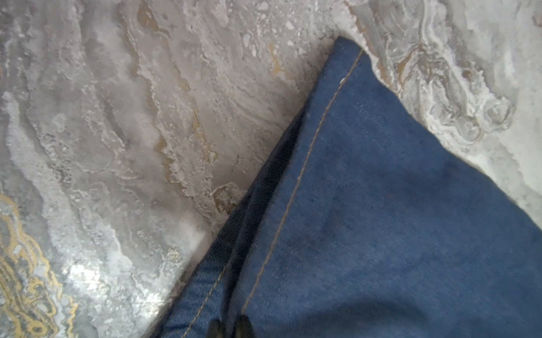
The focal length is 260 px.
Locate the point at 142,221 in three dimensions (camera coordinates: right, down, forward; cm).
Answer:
(-6.3, 2.4, 11.7)

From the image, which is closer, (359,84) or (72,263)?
(72,263)

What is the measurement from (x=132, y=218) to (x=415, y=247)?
0.164 metres

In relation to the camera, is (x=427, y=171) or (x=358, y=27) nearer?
(x=358, y=27)

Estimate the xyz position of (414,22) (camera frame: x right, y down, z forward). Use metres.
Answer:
(0.079, -0.077, 0.168)

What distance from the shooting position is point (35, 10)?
0.094 m

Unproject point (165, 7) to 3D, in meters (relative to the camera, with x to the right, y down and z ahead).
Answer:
(-0.048, -0.067, 0.113)

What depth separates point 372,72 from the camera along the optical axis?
0.520 ft

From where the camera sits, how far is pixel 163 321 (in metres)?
0.126

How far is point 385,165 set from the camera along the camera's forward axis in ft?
0.547

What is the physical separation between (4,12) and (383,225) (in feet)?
0.664

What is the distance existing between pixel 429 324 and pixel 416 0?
0.183 meters

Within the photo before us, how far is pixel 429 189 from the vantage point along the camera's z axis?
0.180 m

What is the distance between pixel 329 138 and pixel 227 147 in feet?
0.188

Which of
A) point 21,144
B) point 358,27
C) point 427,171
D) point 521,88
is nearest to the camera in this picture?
point 21,144

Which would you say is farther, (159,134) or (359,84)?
(359,84)

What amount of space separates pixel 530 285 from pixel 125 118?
0.975ft

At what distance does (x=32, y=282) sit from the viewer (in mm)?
100

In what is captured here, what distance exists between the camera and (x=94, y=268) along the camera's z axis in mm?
111

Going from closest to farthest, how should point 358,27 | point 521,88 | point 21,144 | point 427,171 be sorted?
point 21,144 → point 358,27 → point 427,171 → point 521,88

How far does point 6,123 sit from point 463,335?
288mm

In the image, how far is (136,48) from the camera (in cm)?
11.0

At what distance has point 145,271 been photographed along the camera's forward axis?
12.0 centimetres
